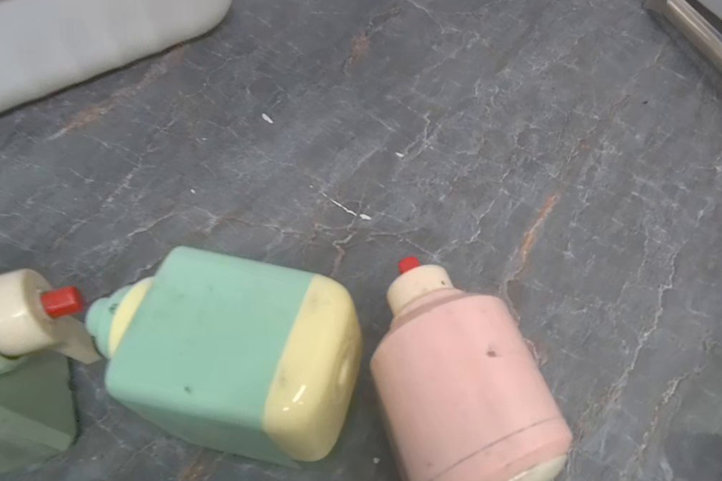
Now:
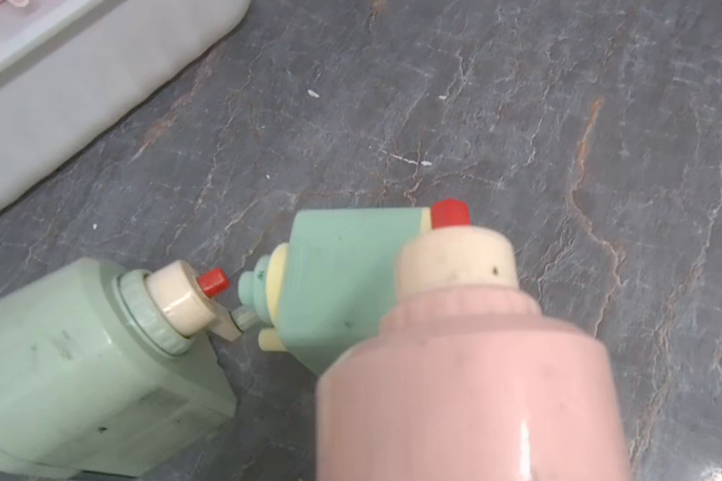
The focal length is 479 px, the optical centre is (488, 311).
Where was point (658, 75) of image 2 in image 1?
[618, 186]
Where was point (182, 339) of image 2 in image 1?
[3, 359]
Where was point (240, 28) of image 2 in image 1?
[210, 36]
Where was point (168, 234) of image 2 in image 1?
[62, 227]
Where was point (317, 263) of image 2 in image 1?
[175, 311]
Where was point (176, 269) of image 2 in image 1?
[16, 279]
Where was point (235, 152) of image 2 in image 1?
[165, 157]
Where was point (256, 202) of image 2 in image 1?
[172, 214]
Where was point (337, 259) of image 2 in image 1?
[200, 311]
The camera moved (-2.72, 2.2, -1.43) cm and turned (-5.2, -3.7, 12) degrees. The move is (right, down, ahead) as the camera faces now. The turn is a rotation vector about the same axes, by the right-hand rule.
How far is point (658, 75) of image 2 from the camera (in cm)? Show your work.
In image 1: (618, 186)
Lens distortion: small, but non-square pixels can throw off triangulation
Depth by eye ≈ 31.2 cm
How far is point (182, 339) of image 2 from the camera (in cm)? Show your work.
In image 1: (3, 359)
Lens distortion: small
Without the rotation = (3, 359) rotated by (5.2, 3.7, -12) degrees = (82, 404)
Parallax in x = 82 - 182 = -100 px
Pixels from centre = 82 - 488 = -406 px
Depth = (focal length · move right - pixels from centre · move ahead) / parallax = (479 · (-2.72) - (-406) · (-1.43)) / (-100) = (-1302.88 - 580.58) / (-100) = -1883.46 / (-100) = 18.8 cm
